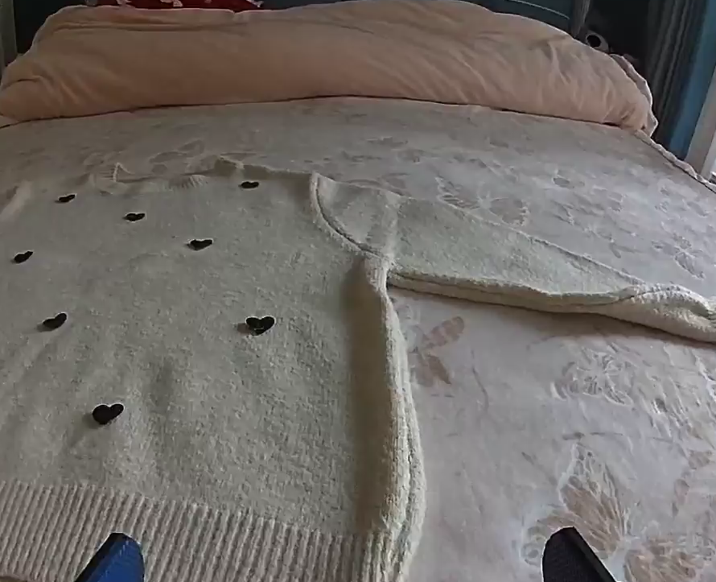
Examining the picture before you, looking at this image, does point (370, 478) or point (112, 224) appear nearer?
point (370, 478)

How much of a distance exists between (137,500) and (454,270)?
32.5cm

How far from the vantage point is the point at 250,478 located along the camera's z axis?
235 mm

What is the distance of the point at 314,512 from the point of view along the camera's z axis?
22.2cm

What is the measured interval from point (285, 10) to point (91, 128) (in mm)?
660

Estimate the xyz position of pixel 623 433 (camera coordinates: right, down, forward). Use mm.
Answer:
(186, 90, 299)

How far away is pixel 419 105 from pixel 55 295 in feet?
3.092

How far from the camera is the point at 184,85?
0.963 m

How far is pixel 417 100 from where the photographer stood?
3.779 feet

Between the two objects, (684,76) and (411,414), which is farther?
(684,76)

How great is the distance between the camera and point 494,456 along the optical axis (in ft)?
0.879

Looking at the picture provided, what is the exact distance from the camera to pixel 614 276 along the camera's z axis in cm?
50.8

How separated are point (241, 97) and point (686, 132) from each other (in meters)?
1.803

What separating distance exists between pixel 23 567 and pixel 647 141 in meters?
1.674

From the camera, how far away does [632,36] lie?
1.899m

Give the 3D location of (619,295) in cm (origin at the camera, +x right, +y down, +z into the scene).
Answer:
(23.7, -0.6, 40.9)

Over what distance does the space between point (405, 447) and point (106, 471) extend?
0.163 m

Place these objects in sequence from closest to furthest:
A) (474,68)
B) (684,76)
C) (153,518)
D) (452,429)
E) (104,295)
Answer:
1. (153,518)
2. (452,429)
3. (104,295)
4. (474,68)
5. (684,76)

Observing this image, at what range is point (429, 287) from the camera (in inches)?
16.01

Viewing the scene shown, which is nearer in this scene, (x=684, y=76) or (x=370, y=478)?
(x=370, y=478)

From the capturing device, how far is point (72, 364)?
0.970 feet

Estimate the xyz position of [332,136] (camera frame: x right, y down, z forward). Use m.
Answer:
(-0.040, -0.258, 0.796)

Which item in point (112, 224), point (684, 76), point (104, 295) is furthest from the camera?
point (684, 76)
